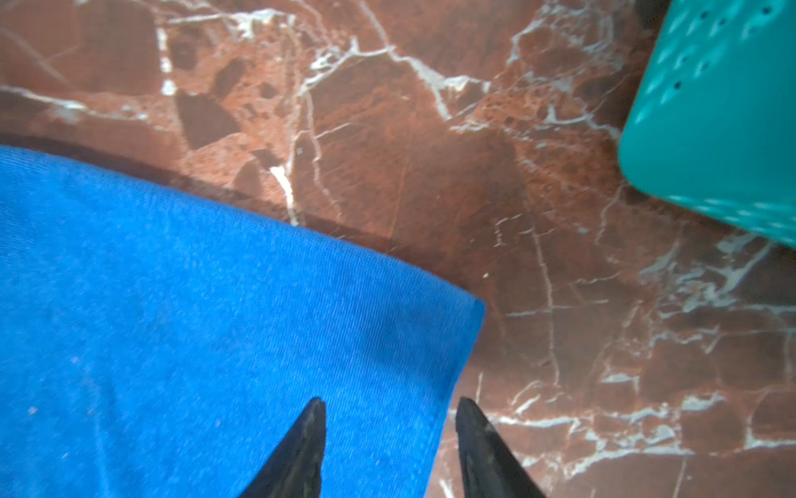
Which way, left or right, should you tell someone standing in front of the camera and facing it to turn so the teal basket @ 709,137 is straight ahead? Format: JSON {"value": "left"}
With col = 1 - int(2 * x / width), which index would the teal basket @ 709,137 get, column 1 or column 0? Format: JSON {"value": "column 0"}
